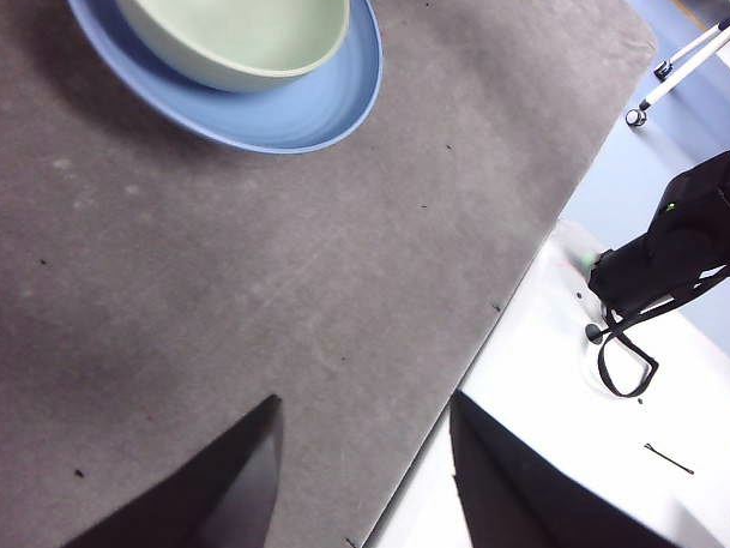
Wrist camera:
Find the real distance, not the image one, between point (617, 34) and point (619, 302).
Roughly 18.3 inches.
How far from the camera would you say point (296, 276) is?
Roughly 15.3 inches.
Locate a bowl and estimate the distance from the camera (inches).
(234, 31), 16.0 inches
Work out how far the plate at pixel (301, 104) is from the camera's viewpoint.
Roughly 15.6 inches.
